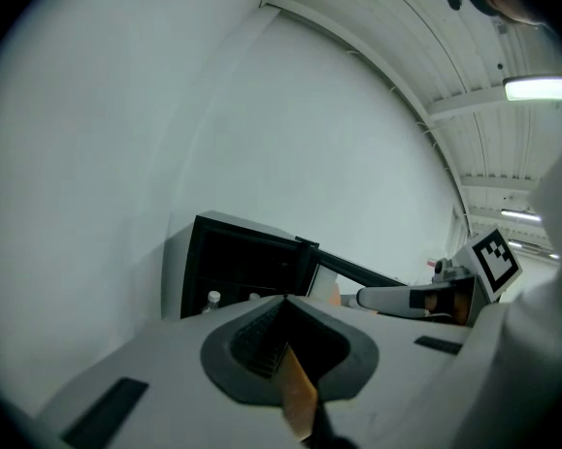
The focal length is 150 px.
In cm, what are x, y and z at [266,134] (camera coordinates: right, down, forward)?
(-7.9, -49.1, 72.1)

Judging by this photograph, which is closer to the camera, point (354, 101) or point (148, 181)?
point (148, 181)

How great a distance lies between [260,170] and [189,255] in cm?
54.8

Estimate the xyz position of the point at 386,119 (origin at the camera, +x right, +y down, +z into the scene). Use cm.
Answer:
(98.0, -97.7, 100.8)

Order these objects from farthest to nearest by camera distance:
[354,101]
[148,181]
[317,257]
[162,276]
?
[354,101]
[162,276]
[148,181]
[317,257]

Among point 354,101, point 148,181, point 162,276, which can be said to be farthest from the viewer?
point 354,101

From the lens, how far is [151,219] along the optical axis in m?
0.54

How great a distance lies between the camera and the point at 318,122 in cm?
80.8

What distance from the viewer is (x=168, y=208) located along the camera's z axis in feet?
1.88

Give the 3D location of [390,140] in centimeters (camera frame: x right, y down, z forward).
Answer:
(100.2, -77.6, 104.5)

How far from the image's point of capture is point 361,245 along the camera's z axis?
1063mm

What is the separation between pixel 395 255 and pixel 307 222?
3.728ft

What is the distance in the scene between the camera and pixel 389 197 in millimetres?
1111

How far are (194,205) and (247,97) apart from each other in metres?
0.65

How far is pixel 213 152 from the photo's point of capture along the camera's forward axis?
25.43 inches

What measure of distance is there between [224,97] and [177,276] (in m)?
0.99

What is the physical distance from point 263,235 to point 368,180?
983 millimetres

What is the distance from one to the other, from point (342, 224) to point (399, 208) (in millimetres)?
768

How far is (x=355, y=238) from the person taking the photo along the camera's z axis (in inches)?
40.48

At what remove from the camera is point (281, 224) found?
32.48 inches

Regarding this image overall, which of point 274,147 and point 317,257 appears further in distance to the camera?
point 274,147

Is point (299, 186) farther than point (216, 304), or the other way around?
point (299, 186)

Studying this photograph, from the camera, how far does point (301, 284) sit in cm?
45.1
